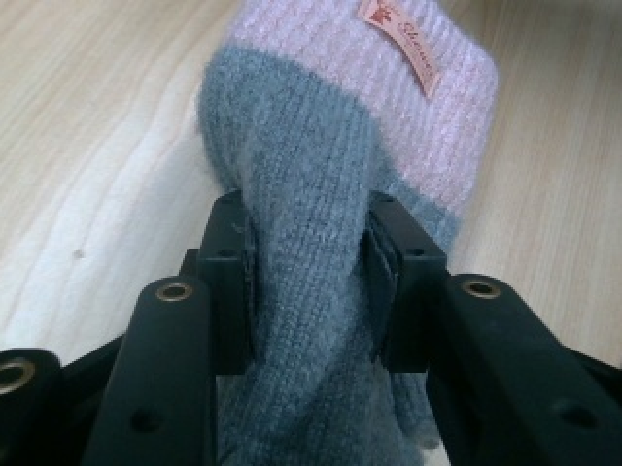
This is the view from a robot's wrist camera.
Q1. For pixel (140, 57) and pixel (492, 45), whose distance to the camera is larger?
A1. pixel (492, 45)

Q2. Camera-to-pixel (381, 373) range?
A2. 10 centimeters

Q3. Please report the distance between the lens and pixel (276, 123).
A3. 10 centimeters

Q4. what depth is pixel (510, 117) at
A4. 23 centimeters

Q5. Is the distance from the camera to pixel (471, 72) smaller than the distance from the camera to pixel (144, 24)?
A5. yes

